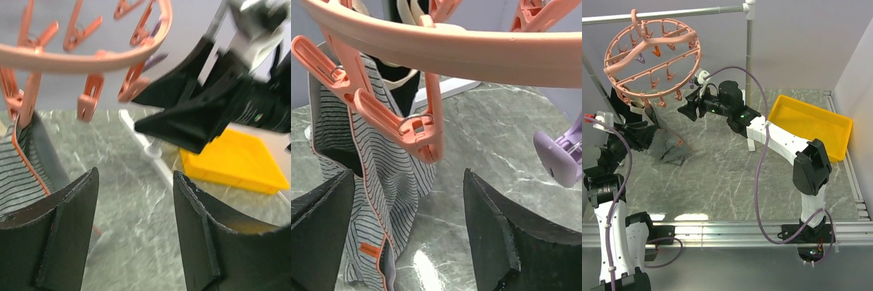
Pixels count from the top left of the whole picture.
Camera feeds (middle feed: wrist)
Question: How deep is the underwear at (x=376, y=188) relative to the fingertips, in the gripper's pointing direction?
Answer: The underwear at (x=376, y=188) lies ahead of the gripper tips, along the gripper axis, by 65 millimetres.

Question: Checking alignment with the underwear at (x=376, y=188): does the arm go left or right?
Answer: To reach the underwear at (x=376, y=188), the hand has to go left.

